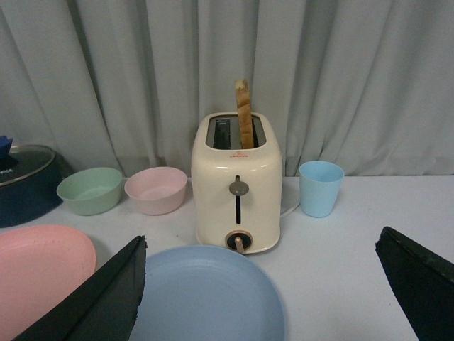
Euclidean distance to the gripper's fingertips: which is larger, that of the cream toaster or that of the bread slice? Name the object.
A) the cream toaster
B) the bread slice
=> B)
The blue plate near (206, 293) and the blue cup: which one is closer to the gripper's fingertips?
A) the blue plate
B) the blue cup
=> A)
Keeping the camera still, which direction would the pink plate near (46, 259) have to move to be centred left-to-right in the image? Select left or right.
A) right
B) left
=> A)
